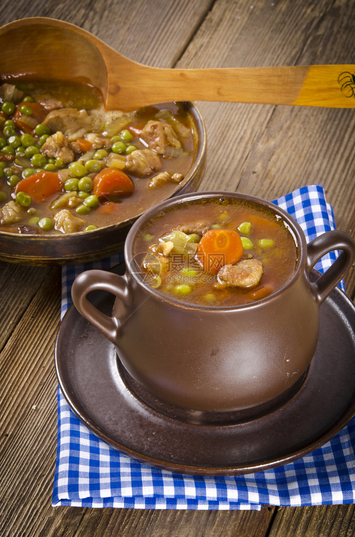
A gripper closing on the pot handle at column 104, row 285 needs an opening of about 3.2 cm.
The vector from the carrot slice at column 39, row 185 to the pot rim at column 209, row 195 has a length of 19.6 cm.
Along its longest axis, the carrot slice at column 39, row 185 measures 3.8 cm.
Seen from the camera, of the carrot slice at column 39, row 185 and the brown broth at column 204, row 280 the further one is the carrot slice.
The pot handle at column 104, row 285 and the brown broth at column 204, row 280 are 5.7 cm apart.
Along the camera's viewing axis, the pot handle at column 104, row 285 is 44.3 cm out.
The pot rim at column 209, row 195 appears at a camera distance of 48.3 cm.
